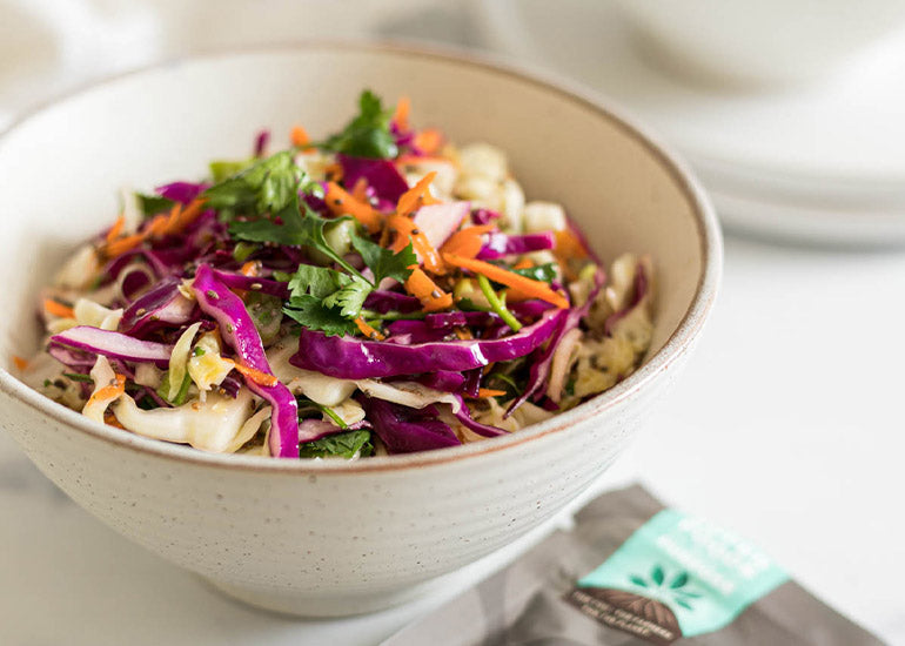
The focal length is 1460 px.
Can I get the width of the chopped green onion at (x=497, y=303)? Something like 0.4 centimetres.
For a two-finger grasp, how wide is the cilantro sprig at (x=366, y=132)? The cilantro sprig at (x=366, y=132): about 2.2 centimetres.
